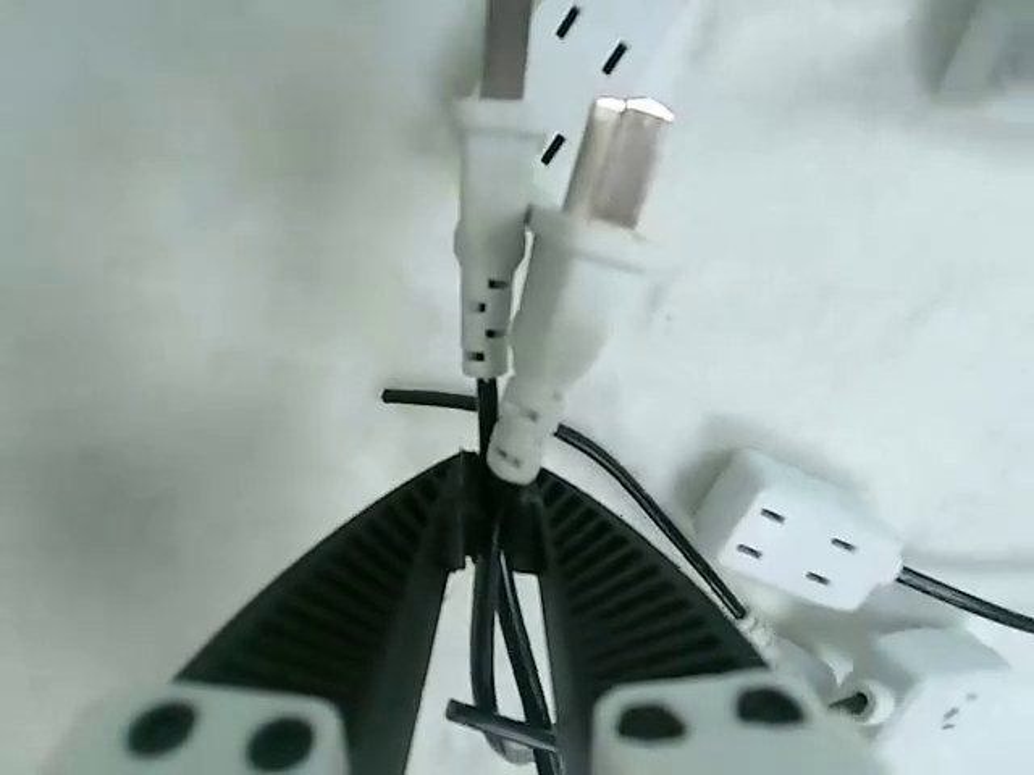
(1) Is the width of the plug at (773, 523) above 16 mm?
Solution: Yes.
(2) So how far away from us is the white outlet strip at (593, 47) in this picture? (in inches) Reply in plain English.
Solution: The distance from the camera to the white outlet strip at (593, 47) is 6.5 in.
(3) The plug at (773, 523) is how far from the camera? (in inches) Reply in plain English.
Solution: From the lens, the plug at (773, 523) is about 7.4 in away.
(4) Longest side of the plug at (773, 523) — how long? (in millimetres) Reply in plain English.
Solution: Measured along its longest side, the plug at (773, 523) is about 53 mm.
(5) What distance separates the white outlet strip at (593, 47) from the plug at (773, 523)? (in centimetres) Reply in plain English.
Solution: In the real scene, the white outlet strip at (593, 47) and the plug at (773, 523) are separated by 12.4 cm, point to point.
